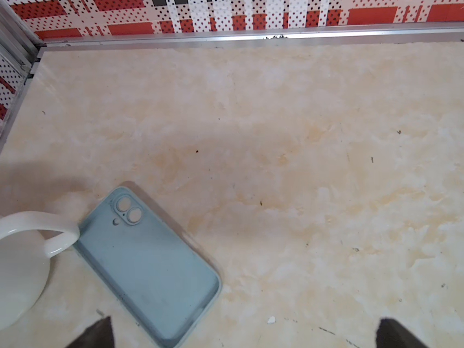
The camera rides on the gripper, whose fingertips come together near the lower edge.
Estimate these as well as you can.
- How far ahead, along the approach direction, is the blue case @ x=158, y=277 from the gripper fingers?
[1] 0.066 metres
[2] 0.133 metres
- [2]
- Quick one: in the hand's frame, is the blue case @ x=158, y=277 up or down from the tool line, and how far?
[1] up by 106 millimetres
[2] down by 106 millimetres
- [2]
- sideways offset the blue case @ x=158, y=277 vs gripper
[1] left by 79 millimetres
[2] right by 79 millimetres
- [1]
